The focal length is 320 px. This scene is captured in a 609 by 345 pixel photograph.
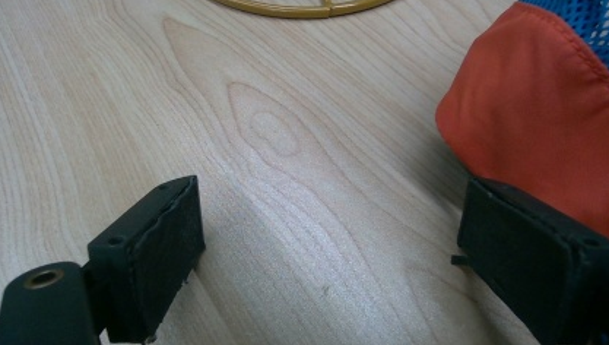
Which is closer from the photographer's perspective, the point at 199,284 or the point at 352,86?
the point at 199,284

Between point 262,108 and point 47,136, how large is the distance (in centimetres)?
8.3

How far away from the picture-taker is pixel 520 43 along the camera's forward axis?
3.18 inches

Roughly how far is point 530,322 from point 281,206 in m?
0.07

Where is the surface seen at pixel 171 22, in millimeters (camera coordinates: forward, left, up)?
(153, 65, 73)

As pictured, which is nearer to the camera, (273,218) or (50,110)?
(273,218)

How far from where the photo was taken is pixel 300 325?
3.52 inches

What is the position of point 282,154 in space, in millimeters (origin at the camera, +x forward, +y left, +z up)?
(117, 8, 7)

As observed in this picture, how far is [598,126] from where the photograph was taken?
7.8cm

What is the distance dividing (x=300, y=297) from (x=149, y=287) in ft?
0.15

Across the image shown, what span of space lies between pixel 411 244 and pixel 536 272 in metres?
0.04

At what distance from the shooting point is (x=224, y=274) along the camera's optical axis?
0.317 ft

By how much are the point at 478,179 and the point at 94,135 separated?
0.441 feet

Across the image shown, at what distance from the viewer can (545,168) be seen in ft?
0.28

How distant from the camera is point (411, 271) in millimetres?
96

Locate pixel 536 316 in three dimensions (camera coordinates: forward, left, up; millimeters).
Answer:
(64, -47, -29)

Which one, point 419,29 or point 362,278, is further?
point 419,29

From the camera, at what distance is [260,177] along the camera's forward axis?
11.2cm

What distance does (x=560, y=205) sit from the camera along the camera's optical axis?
3.19 inches

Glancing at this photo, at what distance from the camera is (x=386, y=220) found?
0.342 feet

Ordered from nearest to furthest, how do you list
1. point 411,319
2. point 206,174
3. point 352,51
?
point 411,319 < point 206,174 < point 352,51

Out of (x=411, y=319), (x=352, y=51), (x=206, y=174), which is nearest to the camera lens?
(x=411, y=319)
